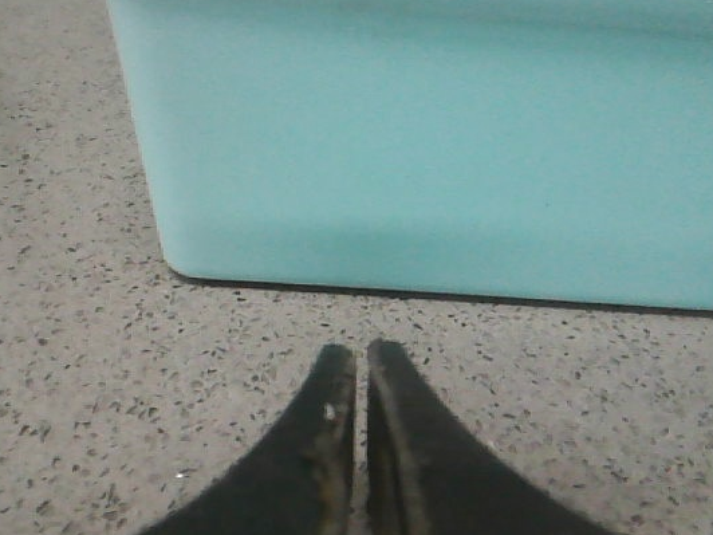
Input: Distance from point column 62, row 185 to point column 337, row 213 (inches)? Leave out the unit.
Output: 4.5
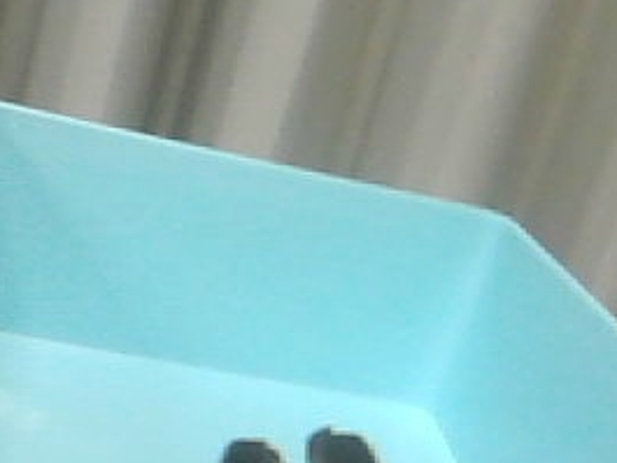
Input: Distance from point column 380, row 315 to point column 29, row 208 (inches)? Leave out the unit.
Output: 6.1
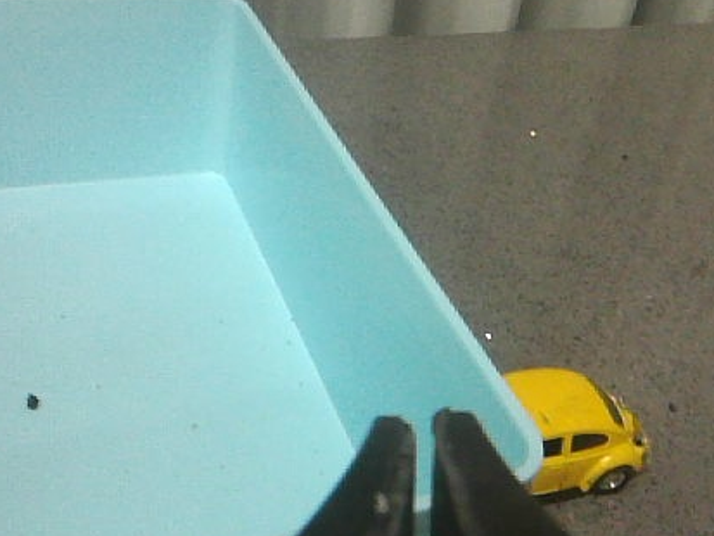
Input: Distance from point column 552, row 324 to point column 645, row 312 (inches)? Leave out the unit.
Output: 2.3
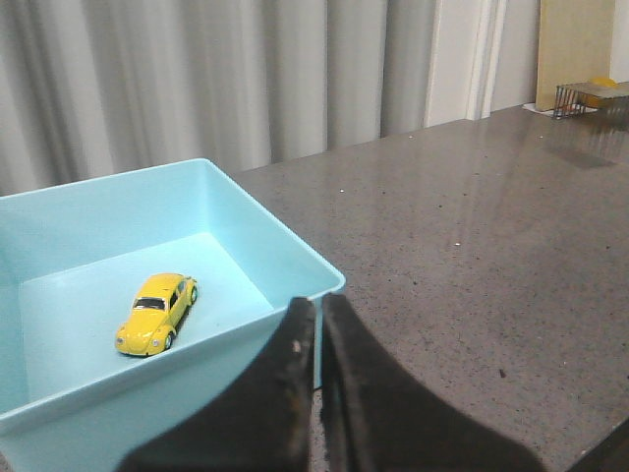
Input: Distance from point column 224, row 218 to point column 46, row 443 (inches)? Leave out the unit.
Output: 12.2
